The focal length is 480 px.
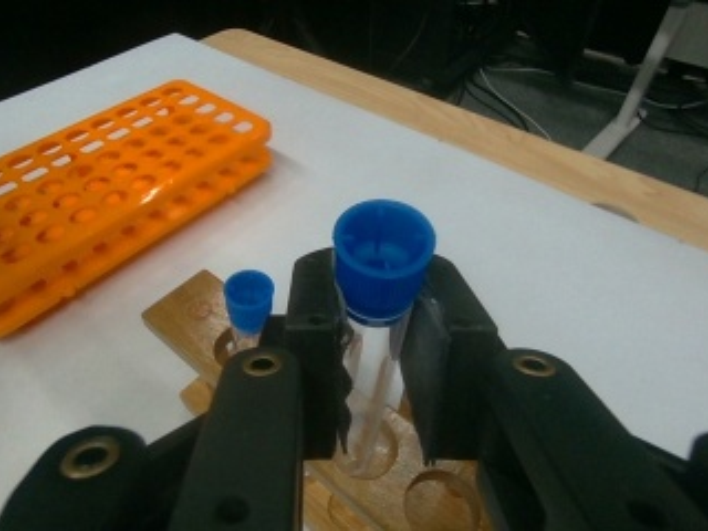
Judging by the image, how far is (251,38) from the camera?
0.639m

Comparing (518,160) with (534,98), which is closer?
(518,160)

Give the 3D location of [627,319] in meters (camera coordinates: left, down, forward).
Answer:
(-0.169, 0.034, 0.309)

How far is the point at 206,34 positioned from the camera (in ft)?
4.722

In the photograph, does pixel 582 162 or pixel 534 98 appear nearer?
pixel 582 162

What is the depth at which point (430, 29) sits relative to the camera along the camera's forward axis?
1506 mm

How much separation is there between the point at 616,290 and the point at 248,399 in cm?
32.2

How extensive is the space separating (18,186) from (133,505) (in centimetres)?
34.0

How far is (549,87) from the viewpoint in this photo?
72.31 inches

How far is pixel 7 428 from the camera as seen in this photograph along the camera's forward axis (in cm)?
24.6

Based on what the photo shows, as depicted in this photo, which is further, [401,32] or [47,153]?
[401,32]

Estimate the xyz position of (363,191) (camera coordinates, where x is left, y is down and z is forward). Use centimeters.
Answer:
(-0.7, -6.0, 39.0)

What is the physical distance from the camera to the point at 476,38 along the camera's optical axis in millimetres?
1800

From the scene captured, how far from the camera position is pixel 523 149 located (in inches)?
18.56

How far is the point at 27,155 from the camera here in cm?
33.5

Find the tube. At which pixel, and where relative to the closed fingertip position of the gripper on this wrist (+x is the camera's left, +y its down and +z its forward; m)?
(381, 332), offset (-0.003, 0.005, -0.032)

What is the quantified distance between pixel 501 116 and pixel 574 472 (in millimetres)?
1797

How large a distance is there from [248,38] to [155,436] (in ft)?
1.835
